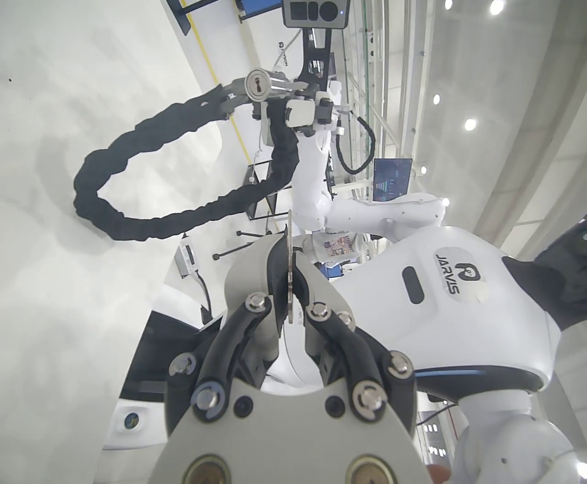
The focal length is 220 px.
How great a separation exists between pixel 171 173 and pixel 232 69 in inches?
130.43

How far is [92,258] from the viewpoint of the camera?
249mm

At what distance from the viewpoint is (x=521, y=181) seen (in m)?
3.179

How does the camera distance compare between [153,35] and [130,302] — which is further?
[153,35]

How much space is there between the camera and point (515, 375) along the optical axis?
0.265 meters

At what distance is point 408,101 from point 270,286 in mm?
5391

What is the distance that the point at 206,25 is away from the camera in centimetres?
223.8

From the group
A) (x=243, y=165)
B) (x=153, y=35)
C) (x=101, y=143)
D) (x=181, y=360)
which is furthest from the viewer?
(x=243, y=165)

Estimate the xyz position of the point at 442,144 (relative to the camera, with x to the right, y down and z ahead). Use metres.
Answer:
(2.981, -2.101, 4.126)

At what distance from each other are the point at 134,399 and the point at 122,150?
2.866 ft

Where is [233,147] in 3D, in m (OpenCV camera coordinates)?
(-0.671, -1.228, 2.552)

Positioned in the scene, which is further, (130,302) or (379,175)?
(379,175)

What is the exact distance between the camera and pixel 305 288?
10.2 centimetres

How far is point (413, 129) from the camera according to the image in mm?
4283

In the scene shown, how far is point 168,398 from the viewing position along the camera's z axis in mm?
66

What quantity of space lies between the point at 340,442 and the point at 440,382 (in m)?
0.367

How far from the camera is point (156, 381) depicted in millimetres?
804

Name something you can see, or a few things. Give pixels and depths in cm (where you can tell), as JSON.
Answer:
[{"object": "key", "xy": [289, 224]}, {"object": "lock", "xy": [260, 88], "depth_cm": 14.4}]
